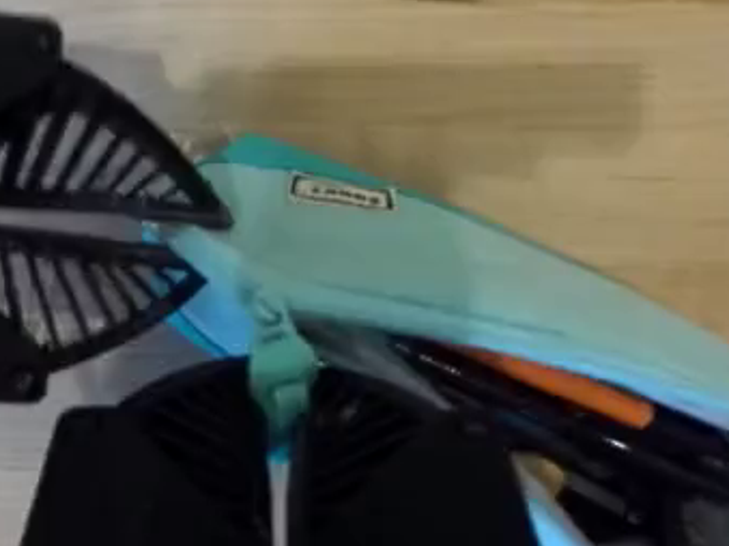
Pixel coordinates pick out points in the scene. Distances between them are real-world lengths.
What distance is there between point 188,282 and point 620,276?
0.562 ft

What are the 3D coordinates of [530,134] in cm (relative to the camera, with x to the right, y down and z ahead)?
(5.9, -5.0, 29.9)

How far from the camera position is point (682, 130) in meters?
0.305

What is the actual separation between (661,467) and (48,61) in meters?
0.231

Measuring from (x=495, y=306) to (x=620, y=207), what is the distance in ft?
0.388

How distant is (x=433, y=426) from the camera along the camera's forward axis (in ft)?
0.544

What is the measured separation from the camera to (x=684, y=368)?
0.702 ft

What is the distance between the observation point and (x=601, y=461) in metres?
0.277

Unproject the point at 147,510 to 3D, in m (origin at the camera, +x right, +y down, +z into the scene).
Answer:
(-0.041, 0.045, 0.142)

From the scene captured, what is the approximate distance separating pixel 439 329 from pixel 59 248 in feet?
0.324

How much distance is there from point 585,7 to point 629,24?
0.017 meters

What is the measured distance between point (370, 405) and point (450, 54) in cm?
16.2

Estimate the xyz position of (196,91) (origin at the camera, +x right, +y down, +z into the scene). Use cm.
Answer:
(-6.1, -6.6, 28.3)

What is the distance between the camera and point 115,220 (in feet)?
0.667

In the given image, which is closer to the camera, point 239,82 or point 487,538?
point 487,538

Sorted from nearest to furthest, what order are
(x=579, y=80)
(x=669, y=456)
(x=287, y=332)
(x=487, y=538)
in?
1. (x=487, y=538)
2. (x=287, y=332)
3. (x=669, y=456)
4. (x=579, y=80)

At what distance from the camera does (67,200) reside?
0.614 ft

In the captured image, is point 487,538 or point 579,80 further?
point 579,80

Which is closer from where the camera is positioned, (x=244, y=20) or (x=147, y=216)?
(x=147, y=216)

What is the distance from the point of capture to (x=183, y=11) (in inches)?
11.03

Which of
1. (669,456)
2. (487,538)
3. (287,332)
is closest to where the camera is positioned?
(487,538)

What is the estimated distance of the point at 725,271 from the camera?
1.025 feet

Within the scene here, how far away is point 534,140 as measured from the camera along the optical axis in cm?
29.9
